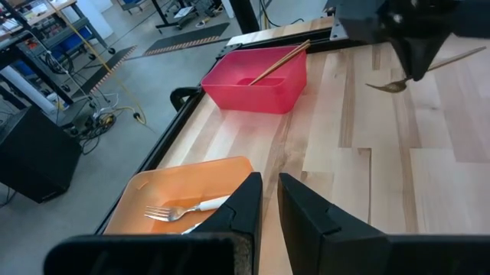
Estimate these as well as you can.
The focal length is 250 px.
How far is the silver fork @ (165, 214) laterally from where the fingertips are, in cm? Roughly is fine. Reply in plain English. Measured sideways from the fingers, the position of the silver fork @ (165, 214) is 13 centimeters left.
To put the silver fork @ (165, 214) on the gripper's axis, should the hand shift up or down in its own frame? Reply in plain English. In the gripper's frame, the vertical direction toward the silver fork @ (165, 214) is down.
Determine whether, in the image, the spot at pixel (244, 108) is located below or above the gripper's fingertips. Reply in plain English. The spot at pixel (244, 108) appears above the gripper's fingertips in the image.
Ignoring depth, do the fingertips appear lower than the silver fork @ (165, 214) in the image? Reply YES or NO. NO.
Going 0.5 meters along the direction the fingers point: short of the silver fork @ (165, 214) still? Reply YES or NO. NO
